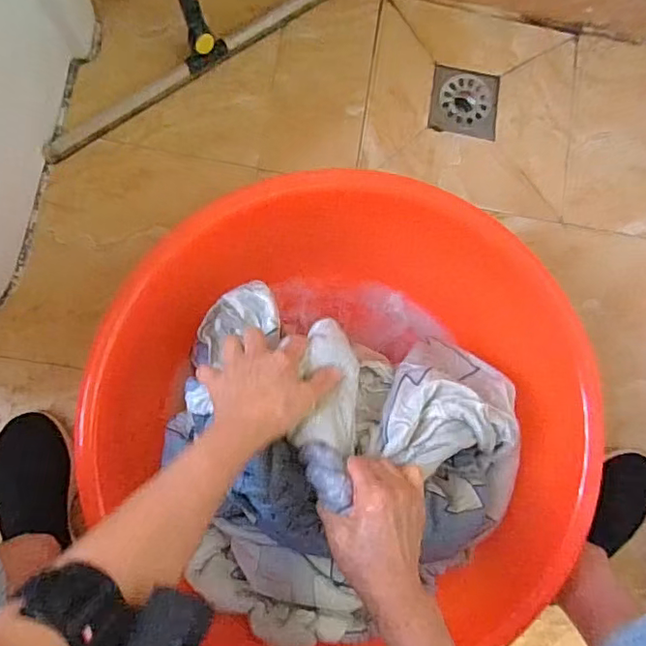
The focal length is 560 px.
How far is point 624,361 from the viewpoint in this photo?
2.489ft

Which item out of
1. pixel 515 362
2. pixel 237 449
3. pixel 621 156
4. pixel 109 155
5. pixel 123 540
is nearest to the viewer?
pixel 123 540

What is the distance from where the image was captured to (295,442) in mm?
467

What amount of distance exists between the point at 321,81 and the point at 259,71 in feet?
0.285

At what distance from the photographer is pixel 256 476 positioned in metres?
0.489

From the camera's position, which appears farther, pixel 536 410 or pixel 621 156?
pixel 621 156

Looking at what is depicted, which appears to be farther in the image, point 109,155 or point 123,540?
point 109,155

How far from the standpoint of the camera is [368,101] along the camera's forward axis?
792 millimetres

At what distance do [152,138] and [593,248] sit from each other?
0.628 m

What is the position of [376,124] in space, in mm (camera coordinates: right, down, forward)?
(76, -280, 788)

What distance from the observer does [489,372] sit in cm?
62.7

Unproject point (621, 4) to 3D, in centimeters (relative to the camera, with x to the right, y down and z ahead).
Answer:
(41.9, -44.8, 78.7)

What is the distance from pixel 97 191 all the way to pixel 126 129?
9.6cm

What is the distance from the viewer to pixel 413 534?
441mm

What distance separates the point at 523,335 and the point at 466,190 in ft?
0.851

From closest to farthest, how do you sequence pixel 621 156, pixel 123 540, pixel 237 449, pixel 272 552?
pixel 123 540 → pixel 237 449 → pixel 272 552 → pixel 621 156

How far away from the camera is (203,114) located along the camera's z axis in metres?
0.755

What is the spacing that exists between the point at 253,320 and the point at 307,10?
0.505 meters

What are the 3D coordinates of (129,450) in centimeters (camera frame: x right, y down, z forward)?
(-19.9, 13.0, 57.4)

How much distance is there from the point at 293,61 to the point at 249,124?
0.113 metres

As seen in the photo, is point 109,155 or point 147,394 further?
point 109,155

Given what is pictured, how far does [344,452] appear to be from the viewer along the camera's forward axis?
1.511 ft

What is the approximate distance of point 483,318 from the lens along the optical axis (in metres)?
0.661
